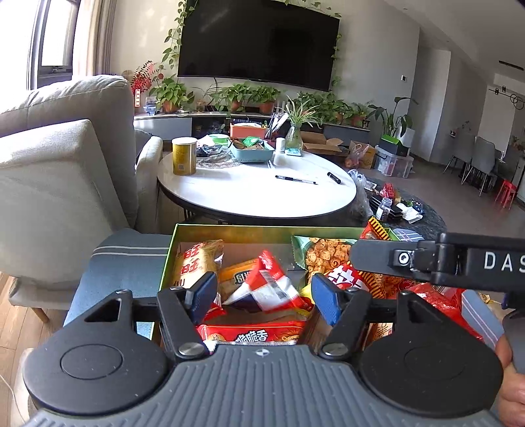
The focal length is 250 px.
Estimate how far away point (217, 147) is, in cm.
97.5
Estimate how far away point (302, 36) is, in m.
1.96
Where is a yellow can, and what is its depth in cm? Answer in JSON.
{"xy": [184, 147], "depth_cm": 74.8}
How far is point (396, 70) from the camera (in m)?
2.45
